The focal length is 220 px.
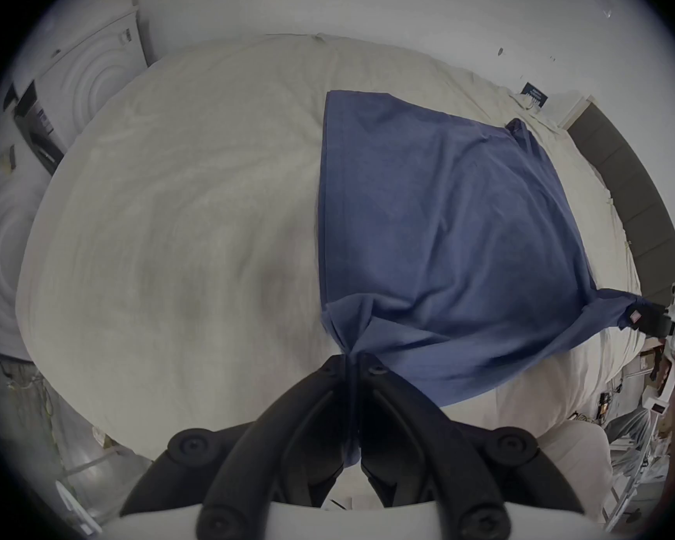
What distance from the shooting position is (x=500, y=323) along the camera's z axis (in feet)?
0.649

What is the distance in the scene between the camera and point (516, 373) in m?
0.183

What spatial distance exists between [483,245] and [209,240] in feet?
1.007

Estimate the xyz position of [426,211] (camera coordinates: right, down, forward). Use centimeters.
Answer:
(10.0, -6.6, 23.1)

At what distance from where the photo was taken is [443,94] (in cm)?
37.3

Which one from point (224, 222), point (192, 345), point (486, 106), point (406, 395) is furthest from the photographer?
point (486, 106)

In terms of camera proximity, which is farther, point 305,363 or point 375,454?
point 305,363

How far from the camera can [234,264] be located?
19.5cm

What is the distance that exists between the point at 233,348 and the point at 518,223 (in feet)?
1.280

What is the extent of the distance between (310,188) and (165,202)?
0.179m

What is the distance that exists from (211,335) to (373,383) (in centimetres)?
16.0

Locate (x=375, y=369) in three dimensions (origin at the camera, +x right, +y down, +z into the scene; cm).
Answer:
(1.6, 4.2, 8.7)

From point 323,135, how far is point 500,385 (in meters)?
0.379

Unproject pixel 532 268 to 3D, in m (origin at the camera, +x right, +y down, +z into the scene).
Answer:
(0.270, -0.001, 0.229)

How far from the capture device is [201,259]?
0.632 ft

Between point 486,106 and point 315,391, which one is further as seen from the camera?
point 486,106

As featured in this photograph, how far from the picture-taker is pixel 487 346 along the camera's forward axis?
0.179 meters

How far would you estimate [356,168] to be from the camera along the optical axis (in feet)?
0.791

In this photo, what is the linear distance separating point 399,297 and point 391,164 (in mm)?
166

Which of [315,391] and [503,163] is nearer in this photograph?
[315,391]

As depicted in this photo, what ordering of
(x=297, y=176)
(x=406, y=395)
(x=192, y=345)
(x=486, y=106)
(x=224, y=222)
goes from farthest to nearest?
(x=486, y=106)
(x=297, y=176)
(x=224, y=222)
(x=192, y=345)
(x=406, y=395)

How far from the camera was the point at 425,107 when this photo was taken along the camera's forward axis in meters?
0.326

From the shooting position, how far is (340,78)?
0.329 m
